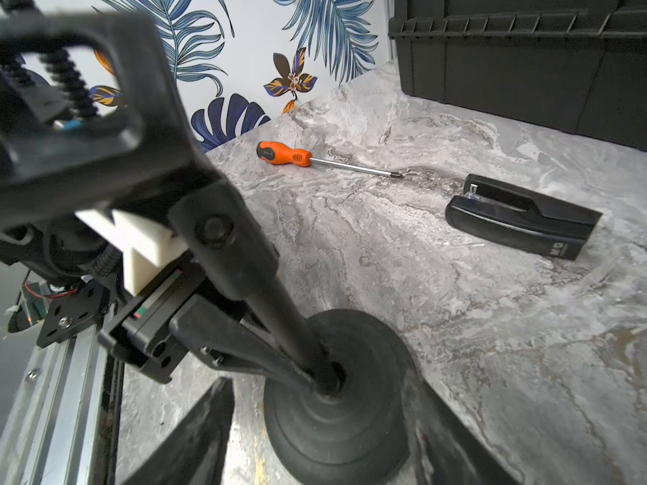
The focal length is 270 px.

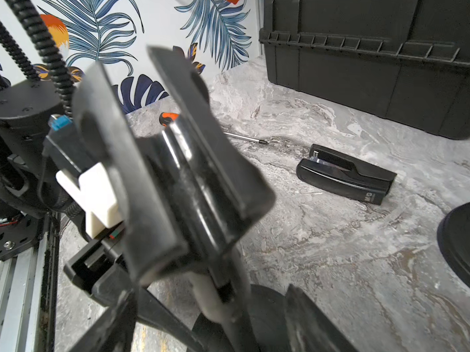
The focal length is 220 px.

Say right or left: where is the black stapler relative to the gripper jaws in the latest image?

Right.

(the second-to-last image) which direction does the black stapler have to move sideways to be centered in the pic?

Left.

